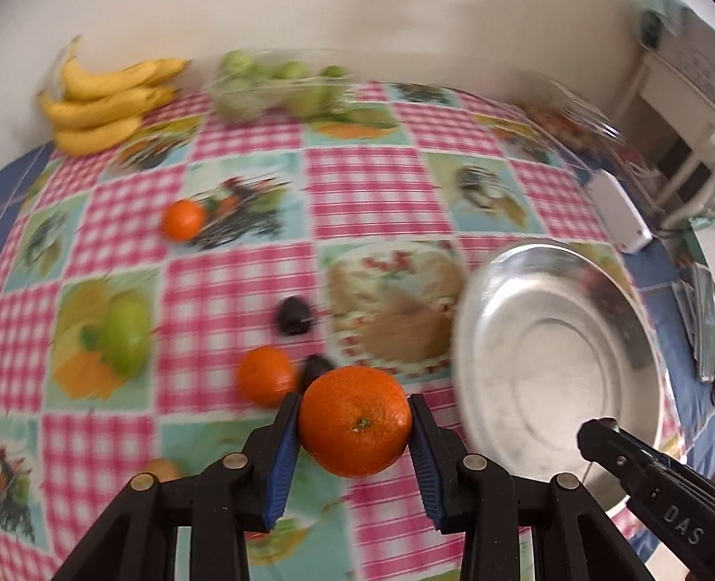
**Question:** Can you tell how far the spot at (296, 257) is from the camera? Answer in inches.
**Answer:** Its depth is about 9.4 inches.

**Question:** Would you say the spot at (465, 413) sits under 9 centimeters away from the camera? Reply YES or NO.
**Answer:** NO

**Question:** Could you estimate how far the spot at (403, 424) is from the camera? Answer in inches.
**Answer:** Somewhere near 3.7 inches.

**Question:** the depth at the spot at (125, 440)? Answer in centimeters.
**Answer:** It's roughly 15.5 centimeters from the lens.

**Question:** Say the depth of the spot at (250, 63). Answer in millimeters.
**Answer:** Approximately 319 millimeters.

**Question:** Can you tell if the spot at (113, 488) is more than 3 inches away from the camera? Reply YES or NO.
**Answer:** YES

